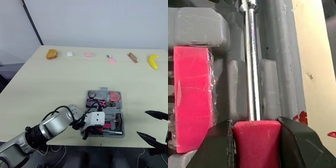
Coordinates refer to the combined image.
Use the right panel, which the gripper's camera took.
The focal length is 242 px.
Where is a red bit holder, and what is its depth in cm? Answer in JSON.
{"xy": [192, 99], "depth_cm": 9.8}
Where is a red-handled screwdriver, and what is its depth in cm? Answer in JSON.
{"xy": [246, 47], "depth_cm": 10.6}
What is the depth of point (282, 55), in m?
0.107
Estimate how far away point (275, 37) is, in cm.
11.0
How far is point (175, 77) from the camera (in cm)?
9.9
